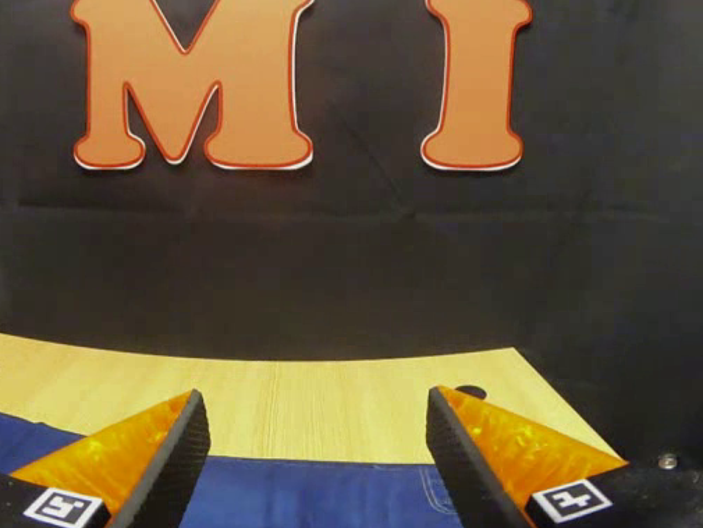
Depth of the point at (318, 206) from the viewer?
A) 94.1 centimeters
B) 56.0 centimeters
B)
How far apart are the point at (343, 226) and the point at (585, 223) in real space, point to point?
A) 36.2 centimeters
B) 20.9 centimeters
A)
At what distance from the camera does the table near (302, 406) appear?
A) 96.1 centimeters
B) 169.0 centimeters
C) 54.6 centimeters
C)
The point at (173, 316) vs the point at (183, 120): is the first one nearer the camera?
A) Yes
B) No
B)
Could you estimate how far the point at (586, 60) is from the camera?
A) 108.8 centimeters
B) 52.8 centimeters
B)
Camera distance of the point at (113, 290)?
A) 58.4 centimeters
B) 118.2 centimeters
A)
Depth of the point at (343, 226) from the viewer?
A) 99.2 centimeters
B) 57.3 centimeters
B)
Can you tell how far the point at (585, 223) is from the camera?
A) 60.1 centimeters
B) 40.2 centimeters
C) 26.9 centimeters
A)
